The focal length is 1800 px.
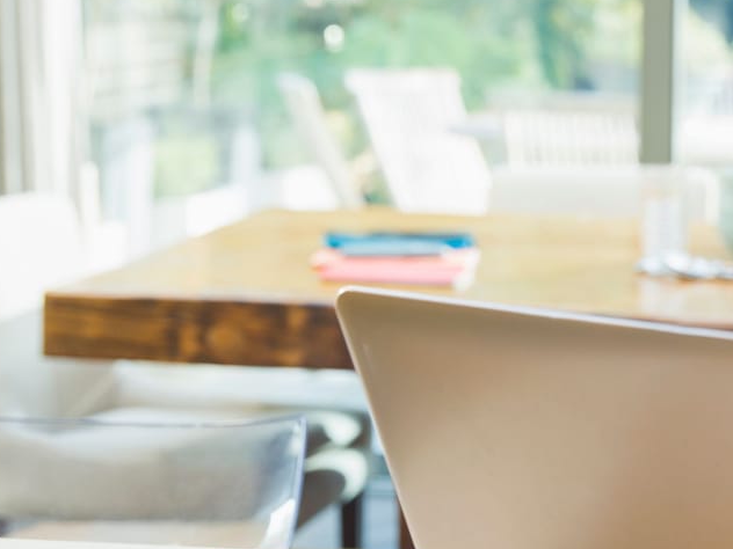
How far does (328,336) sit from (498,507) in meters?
1.44

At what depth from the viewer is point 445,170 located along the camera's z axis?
4531 mm

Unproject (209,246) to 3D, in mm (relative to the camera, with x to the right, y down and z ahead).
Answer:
(-228, -43, 2743)

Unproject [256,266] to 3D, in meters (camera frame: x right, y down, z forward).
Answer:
(-0.15, -0.01, 2.55)

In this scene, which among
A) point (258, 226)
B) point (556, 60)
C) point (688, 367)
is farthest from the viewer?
point (556, 60)

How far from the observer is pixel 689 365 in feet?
2.16

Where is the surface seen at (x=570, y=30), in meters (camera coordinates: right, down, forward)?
(0.49, -0.60, 4.37)

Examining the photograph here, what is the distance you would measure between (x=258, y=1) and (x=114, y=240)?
73 cm

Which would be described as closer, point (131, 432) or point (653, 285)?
point (131, 432)

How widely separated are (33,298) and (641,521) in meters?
2.10

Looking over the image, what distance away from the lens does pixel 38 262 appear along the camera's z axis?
9.16 feet

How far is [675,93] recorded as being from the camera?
4232mm

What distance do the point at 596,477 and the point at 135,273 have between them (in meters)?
1.81

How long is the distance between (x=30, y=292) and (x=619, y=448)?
212cm

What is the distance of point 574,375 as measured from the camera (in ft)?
2.33

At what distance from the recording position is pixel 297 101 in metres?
4.58

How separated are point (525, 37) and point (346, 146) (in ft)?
1.80

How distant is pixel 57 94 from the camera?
15.1 ft

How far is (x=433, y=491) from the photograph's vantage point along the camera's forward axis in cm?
82

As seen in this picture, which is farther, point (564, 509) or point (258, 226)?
point (258, 226)

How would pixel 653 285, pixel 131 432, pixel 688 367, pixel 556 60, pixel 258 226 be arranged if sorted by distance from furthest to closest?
pixel 556 60, pixel 258 226, pixel 653 285, pixel 131 432, pixel 688 367

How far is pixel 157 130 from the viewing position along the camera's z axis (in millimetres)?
4829
